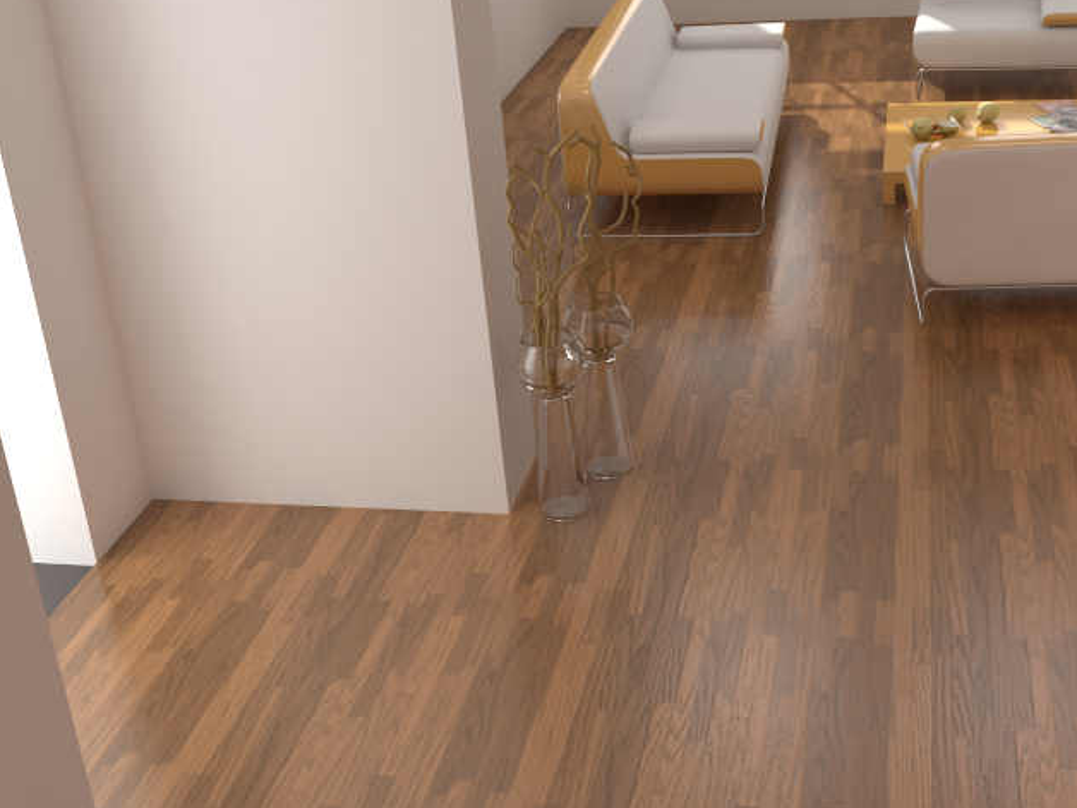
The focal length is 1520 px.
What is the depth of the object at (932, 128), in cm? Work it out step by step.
Edge pixels: (907, 131), (960, 123)
Actual size ≈ 24.0 cm
Apparent size = √((960 − 907)² + (131 − 123)²) = 54 px
Distance from the camera = focal length × actual size ÷ apparent size = 1520 × 24.0 ÷ 54 = 675.6 cm
